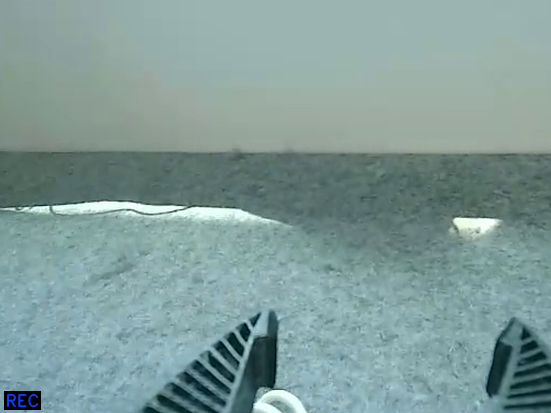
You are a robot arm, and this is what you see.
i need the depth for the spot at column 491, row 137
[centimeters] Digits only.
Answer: 42.1
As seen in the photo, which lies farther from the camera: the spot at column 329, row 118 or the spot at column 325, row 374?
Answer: spot at column 329, row 118
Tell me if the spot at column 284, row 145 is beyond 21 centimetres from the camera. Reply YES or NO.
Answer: YES
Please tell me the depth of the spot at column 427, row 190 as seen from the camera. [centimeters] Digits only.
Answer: 40.4
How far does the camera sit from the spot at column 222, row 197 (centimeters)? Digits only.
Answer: 46.3
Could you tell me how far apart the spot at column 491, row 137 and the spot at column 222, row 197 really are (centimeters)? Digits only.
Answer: 24.6
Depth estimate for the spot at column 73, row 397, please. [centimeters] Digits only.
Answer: 32.1
